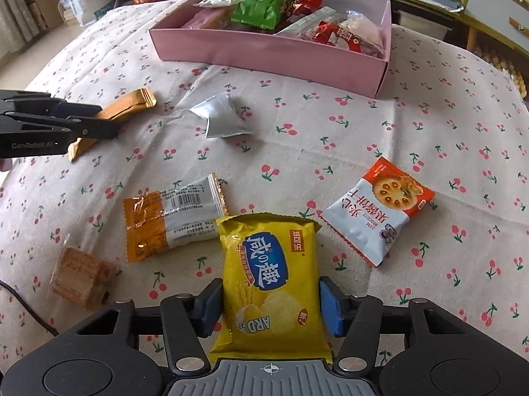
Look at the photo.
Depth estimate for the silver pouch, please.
about 20.8 cm
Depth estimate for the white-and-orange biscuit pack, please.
about 17.4 cm
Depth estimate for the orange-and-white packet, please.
about 17.2 cm
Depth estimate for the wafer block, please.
about 15.0 cm
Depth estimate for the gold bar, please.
about 21.9 cm
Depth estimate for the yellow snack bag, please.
about 13.3 cm
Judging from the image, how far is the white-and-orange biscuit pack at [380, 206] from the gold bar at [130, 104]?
about 23.1 cm
